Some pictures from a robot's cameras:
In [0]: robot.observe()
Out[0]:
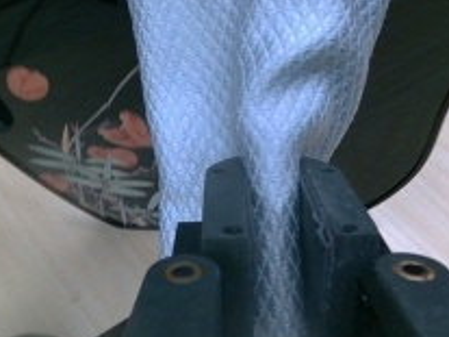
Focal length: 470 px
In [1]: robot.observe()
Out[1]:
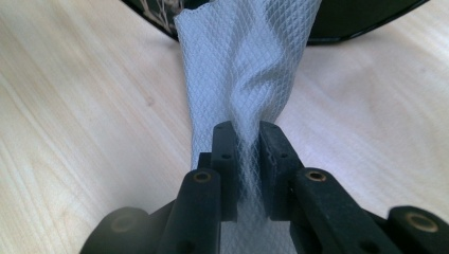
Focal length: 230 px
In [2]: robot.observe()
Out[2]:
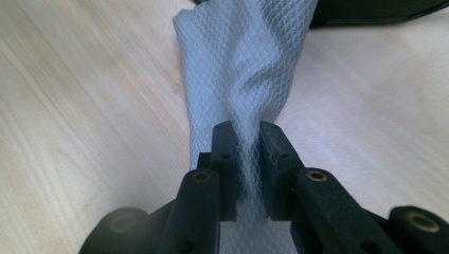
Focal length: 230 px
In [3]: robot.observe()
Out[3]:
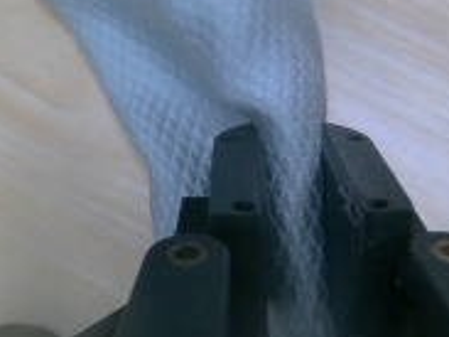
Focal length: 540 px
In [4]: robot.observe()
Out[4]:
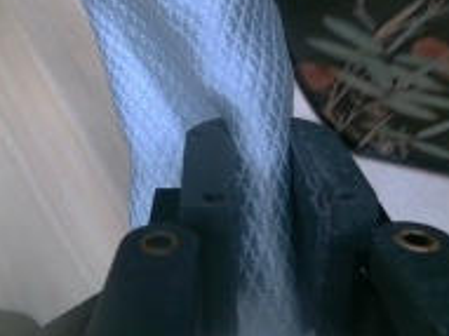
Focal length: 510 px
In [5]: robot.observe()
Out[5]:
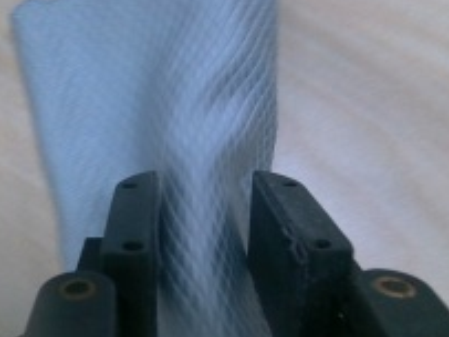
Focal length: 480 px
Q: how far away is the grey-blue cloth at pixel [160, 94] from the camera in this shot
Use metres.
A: 0.104m
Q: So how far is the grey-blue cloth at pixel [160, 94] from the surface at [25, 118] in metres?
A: 0.052m
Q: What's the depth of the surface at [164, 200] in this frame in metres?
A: 0.096m
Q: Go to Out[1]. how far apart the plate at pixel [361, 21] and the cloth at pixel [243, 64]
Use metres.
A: 0.085m
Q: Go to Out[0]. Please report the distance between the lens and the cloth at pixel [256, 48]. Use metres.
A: 0.093m
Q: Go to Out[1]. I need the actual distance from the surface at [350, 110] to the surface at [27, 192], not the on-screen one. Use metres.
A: 0.202m
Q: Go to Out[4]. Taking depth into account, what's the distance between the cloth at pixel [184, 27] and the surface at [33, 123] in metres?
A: 0.135m
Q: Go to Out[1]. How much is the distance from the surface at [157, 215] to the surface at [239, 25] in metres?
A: 0.079m
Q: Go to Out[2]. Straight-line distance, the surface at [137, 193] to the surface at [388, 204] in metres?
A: 0.131m
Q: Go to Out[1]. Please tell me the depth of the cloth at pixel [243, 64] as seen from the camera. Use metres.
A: 0.092m
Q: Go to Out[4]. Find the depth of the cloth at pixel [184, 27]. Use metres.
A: 0.095m
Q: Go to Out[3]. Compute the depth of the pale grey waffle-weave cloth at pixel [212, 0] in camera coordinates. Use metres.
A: 0.098m
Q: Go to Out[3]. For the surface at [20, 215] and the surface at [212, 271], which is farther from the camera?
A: The surface at [20, 215]
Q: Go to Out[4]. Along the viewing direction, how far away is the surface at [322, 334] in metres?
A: 0.078m
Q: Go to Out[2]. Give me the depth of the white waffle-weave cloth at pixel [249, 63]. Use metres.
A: 0.086m
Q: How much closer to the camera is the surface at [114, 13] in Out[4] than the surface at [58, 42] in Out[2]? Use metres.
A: 0.039m
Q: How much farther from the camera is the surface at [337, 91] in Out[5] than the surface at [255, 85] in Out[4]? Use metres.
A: 0.057m
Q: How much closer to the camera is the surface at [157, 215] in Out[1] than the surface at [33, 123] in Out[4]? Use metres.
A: 0.145m
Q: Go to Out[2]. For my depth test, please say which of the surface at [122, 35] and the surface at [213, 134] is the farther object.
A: The surface at [122, 35]
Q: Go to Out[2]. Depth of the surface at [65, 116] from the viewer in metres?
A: 0.140m
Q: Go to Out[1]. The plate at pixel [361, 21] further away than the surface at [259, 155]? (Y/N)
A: Y
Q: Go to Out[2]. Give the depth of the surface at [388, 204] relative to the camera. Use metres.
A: 0.114m
